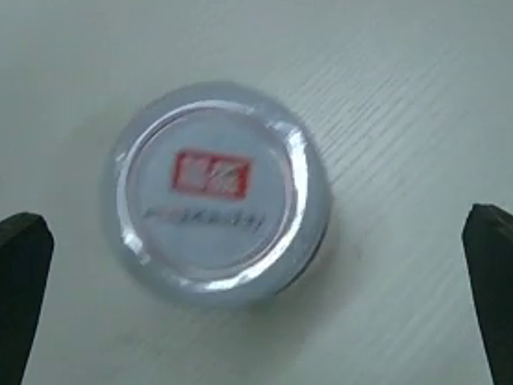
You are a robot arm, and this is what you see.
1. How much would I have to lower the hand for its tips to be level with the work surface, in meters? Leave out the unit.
0.139
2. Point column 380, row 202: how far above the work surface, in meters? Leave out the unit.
0.000
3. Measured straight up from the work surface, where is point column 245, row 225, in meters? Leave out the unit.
0.096
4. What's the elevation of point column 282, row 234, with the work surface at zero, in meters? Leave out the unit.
0.096
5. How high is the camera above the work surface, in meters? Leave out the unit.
0.288
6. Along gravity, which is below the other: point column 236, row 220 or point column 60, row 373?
point column 60, row 373
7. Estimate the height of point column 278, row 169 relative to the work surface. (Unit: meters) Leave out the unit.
0.096
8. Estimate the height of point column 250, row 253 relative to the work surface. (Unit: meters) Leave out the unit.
0.095
